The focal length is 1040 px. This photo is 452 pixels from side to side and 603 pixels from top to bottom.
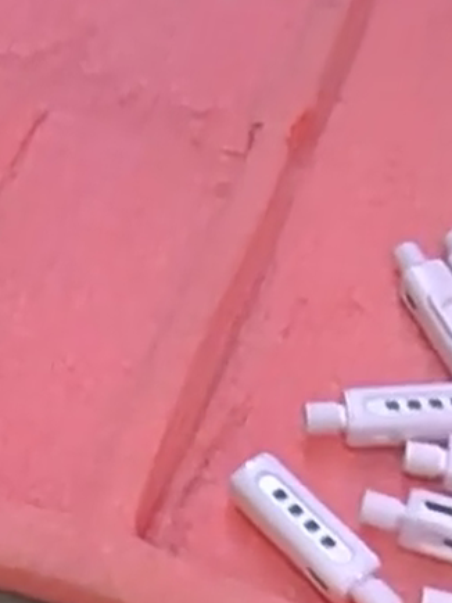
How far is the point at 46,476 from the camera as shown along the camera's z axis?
280mm

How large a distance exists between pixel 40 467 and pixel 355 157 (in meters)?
0.165

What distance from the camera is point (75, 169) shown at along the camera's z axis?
1.209 feet

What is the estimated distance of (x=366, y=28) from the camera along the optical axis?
16.39 inches

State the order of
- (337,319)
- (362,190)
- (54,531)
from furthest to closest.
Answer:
(362,190) → (337,319) → (54,531)

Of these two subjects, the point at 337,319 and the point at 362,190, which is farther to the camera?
the point at 362,190

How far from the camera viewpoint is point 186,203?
0.357m

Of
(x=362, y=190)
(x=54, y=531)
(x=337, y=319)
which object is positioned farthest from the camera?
(x=362, y=190)

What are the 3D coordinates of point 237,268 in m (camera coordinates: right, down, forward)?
(0.004, -0.010, 0.328)

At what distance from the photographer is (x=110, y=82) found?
395 millimetres

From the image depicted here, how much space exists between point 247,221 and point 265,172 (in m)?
0.024

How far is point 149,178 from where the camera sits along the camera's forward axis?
1.206ft

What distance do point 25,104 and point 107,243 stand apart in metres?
0.075

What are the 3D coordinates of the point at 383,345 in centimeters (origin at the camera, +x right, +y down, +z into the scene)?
(4.9, 1.4, 32.6)

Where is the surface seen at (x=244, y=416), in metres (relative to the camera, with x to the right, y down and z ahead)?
(0.006, 0.034, 0.307)

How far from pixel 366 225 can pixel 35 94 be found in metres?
0.132

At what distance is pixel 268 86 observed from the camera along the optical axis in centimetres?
38.0

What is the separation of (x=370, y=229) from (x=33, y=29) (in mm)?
153

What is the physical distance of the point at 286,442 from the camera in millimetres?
299

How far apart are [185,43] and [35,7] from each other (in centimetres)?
6.1

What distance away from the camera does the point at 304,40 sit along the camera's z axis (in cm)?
39.9
